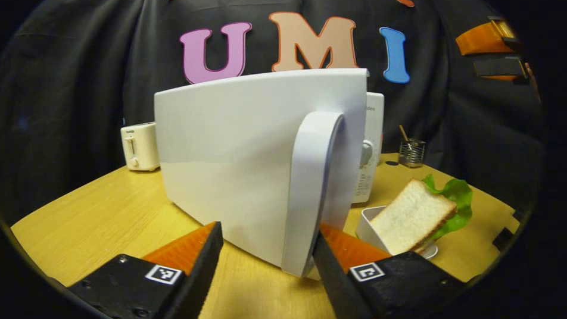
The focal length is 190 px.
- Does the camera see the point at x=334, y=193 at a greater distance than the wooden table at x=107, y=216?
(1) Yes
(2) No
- (2)
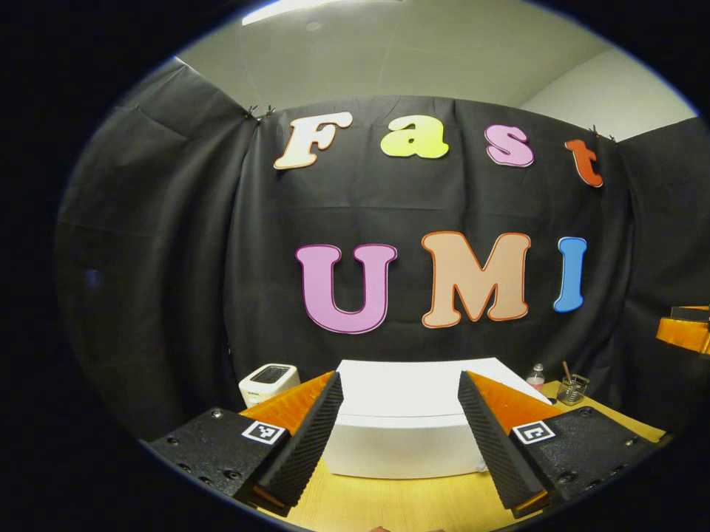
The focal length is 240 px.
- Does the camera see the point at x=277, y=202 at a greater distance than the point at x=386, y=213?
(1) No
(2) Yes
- (2)
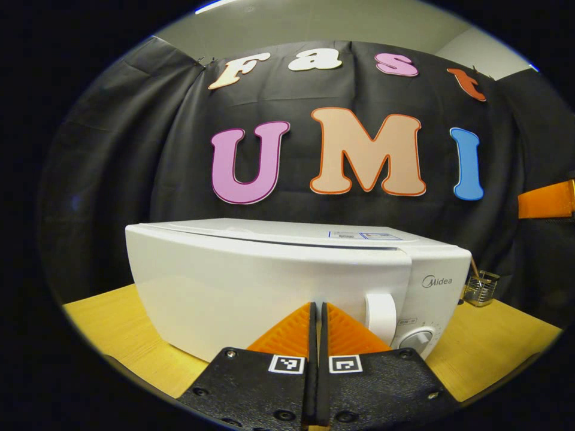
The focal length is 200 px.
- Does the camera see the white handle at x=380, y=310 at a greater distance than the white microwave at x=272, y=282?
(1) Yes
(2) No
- (2)
